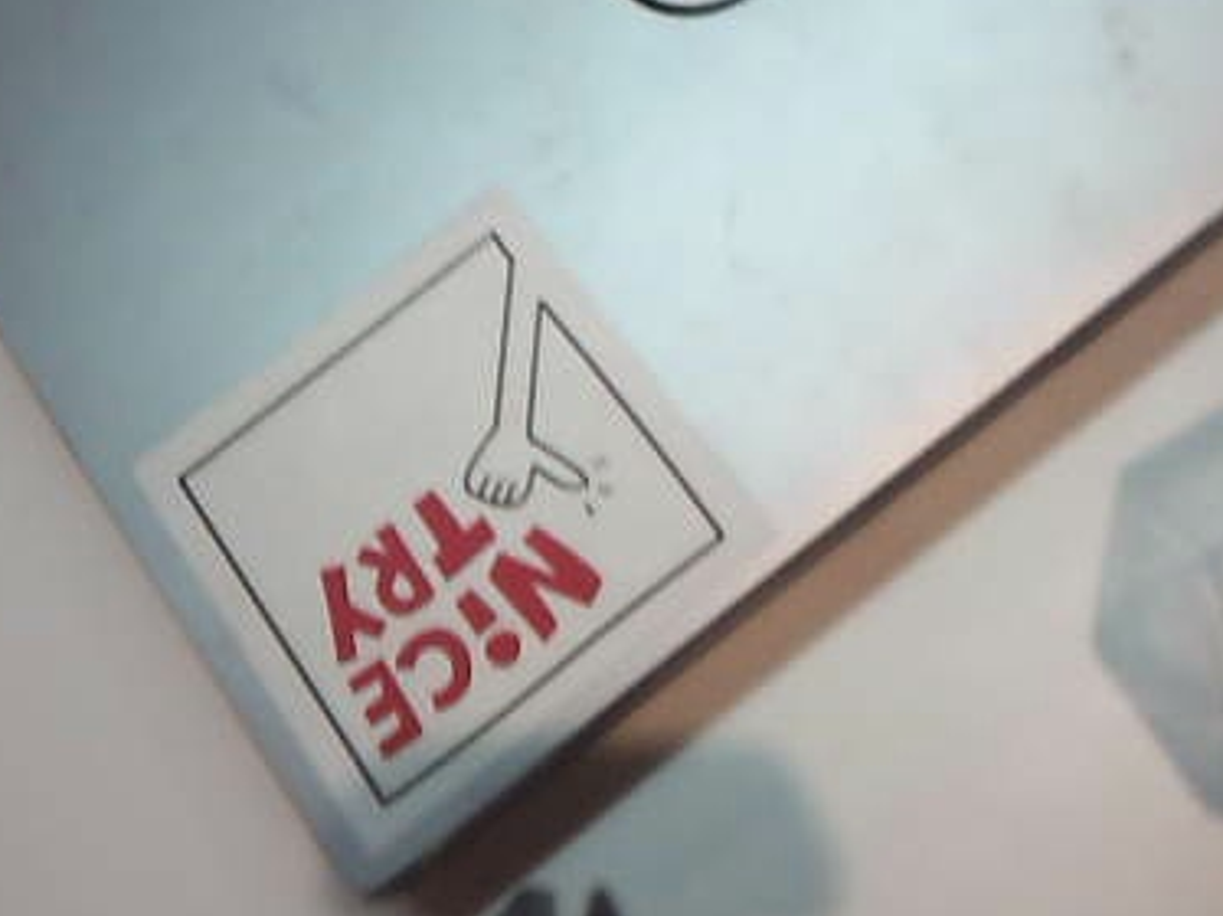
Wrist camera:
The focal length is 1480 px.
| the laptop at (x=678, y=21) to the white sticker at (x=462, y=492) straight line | 10.1 cm |
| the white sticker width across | 8.8 cm |
